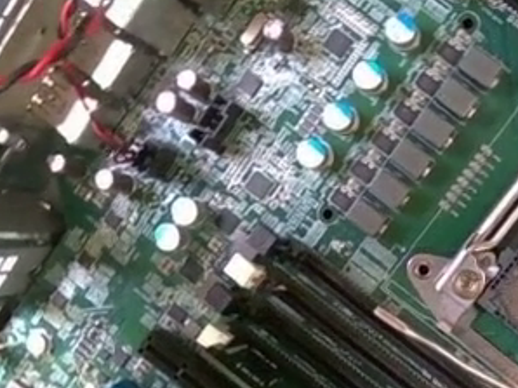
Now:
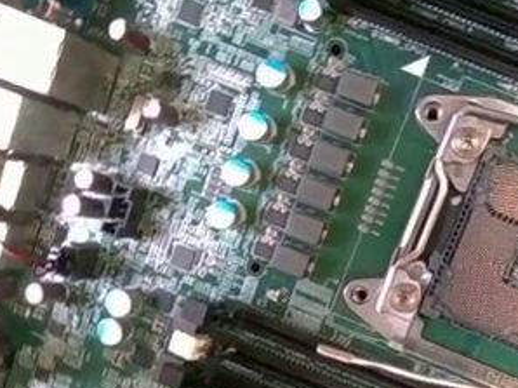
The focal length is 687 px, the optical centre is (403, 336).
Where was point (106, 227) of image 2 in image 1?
[195, 133]
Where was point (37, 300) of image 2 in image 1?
[105, 186]
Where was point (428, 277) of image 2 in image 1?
[495, 271]
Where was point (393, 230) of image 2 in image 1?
[473, 215]
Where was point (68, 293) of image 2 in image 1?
[135, 188]
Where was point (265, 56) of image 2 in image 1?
[396, 10]
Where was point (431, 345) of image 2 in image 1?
[478, 337]
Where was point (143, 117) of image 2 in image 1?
[261, 35]
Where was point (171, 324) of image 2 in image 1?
[229, 246]
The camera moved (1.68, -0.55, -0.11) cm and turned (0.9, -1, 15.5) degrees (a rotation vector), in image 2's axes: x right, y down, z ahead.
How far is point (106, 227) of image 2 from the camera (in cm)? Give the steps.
Same point in image 1: (195, 133)
Lens distortion: small
Corrected for the turn = (195, 133) rotated by (-0.9, 1, -15.5) degrees = (164, 206)
Disparity in x = 164 - 106 = 58 px
Pixels from centre = 164 - 403 = -239 px
Depth = (focal length * move right - pixels from centre * move ahead) / disparity = (687 * 1.68 - (-239) * (-0.11)) / 58 = (1154.16 - 26.29) / 58 = 1127.87 / 58 = 19.4 cm
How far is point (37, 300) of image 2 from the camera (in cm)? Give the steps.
Same point in image 1: (105, 186)
Lens distortion: small
Corrected for the turn = (105, 186) rotated by (-0.9, 1, -15.5) degrees = (92, 281)
Disparity in x = 92 - 37 = 55 px
Pixels from centre = 92 - 403 = -311 px
Depth = (focal length * move right - pixels from centre * move ahead) / disparity = (687 * 1.68 - (-311) * (-0.11)) / 55 = (1154.16 - 34.21) / 55 = 1119.95 / 55 = 20.4 cm
